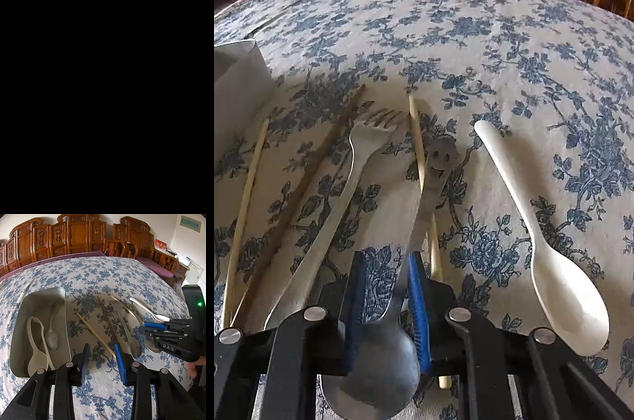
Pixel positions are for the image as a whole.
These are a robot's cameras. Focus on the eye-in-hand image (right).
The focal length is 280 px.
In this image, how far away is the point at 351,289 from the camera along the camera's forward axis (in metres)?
0.089

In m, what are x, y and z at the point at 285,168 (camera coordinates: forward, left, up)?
(0.173, 0.096, 0.028)

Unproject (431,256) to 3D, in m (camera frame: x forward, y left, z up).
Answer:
(0.142, -0.004, -0.024)

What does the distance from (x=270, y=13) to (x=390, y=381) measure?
58.6cm

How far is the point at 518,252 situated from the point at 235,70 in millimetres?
240

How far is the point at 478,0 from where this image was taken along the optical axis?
0.327 m

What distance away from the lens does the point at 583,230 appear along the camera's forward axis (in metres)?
0.147

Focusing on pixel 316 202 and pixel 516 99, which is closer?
pixel 316 202

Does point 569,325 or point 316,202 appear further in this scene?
point 316,202

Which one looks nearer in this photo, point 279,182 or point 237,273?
point 237,273

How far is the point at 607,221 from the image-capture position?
0.490ft

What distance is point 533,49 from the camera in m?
0.249

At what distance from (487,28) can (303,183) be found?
10.75 inches

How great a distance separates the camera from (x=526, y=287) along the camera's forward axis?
0.133 m

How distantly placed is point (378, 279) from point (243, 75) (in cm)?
19.4

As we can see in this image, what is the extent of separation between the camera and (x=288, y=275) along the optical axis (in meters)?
0.136

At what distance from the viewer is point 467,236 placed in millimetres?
148
